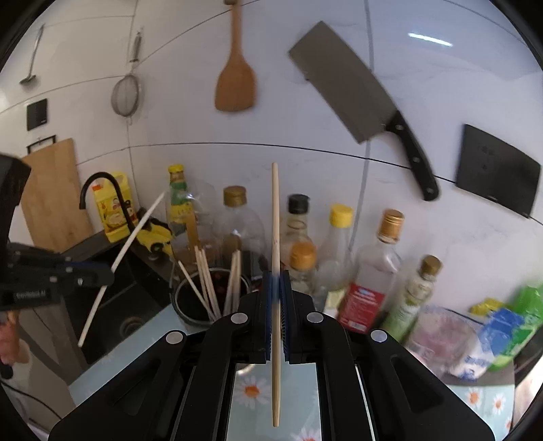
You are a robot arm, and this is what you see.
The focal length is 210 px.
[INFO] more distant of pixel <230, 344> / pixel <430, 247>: Pixel <430, 247>.
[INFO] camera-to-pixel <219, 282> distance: 30 centimeters.
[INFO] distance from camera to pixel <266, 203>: 39 centimeters.
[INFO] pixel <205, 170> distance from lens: 44 centimeters.
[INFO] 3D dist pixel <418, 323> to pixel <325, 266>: 19 centimeters.
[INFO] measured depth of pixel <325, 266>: 29 centimeters.
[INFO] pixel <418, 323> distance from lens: 24 centimeters.
